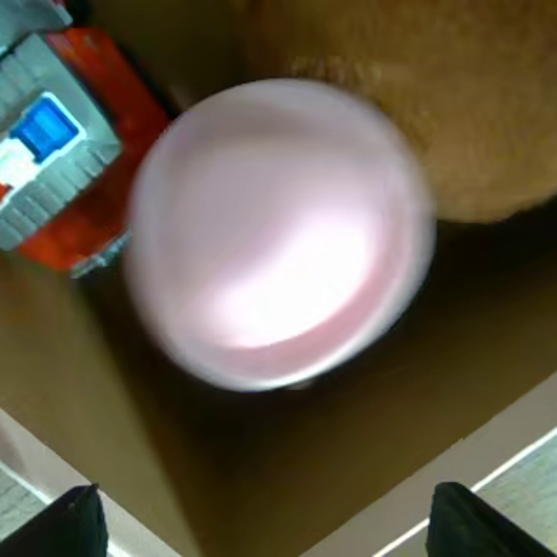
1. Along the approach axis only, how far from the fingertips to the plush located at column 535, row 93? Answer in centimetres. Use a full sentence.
Projected onto the approach axis, the distance from the fingertips to the plush located at column 535, row 93 comes to 5 cm.
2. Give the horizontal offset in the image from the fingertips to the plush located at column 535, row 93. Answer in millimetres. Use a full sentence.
For the fingers to line up with the plush located at column 535, row 93, the hand should shift 54 mm to the right.
